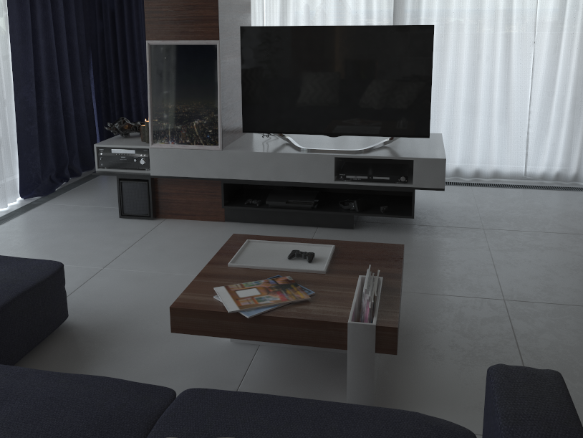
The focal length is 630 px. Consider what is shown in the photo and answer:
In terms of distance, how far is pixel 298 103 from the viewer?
4091 mm

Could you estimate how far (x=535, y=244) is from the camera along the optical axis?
3.84 metres

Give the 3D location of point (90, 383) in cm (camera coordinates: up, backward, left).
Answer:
(-48, -190, 59)

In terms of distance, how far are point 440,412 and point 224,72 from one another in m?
2.60

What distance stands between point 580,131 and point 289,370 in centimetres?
366

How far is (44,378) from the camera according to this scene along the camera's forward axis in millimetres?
1927

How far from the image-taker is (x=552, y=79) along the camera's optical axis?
4.93 meters

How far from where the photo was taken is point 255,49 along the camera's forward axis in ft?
13.2

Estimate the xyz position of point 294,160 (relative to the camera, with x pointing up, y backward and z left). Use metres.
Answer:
(0.37, -4.00, -0.02)

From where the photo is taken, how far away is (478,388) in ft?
7.91

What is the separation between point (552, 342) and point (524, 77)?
2.91m

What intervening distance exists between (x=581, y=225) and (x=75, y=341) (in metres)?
3.20

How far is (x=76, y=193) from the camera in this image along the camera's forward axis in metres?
5.00

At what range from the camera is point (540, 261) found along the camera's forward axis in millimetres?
3594

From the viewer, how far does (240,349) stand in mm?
2683

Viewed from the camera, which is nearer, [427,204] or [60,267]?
[60,267]

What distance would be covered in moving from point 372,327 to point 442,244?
1.84 m

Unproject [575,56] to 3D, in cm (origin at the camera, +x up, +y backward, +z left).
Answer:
(128, -492, -224)

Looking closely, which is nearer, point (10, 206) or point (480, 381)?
point (480, 381)

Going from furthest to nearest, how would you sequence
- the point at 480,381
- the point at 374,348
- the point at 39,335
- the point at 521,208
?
the point at 521,208 → the point at 39,335 → the point at 480,381 → the point at 374,348

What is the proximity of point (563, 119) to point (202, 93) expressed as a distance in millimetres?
2942

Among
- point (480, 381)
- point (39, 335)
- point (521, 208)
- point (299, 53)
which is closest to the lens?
point (480, 381)

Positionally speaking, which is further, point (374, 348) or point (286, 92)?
point (286, 92)
